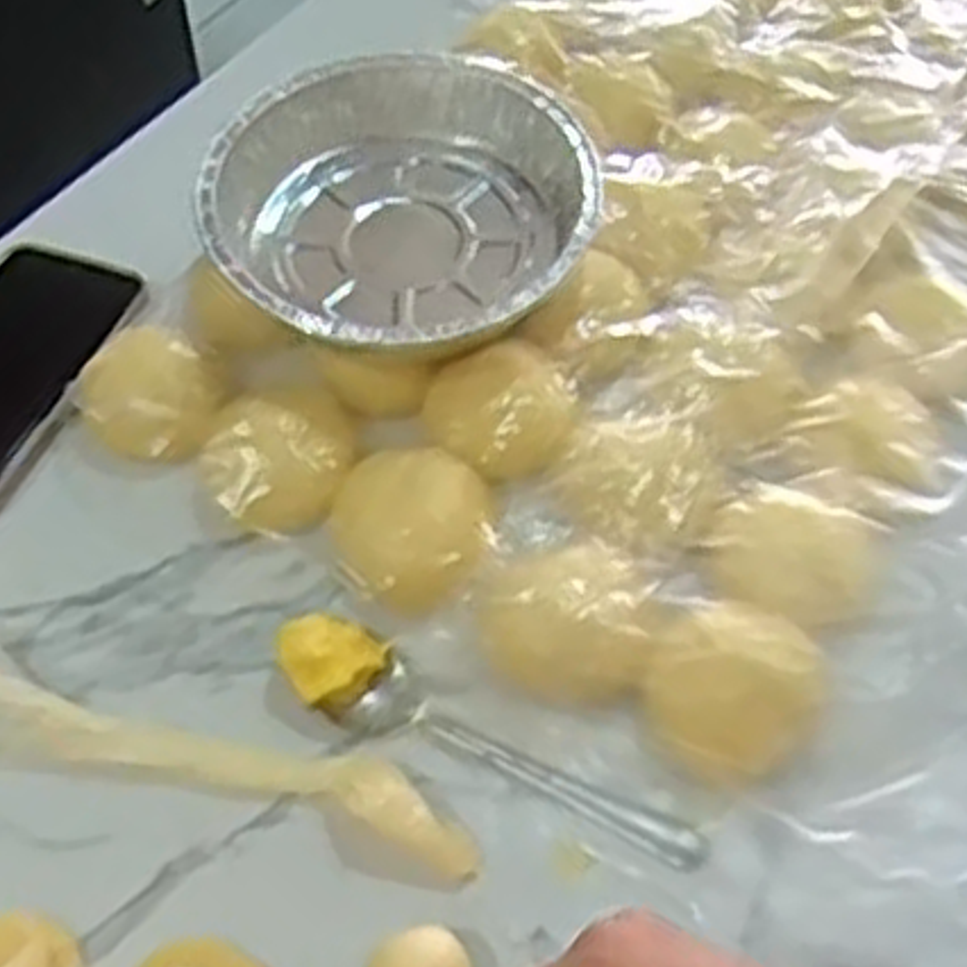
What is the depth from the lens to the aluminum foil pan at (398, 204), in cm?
66.5
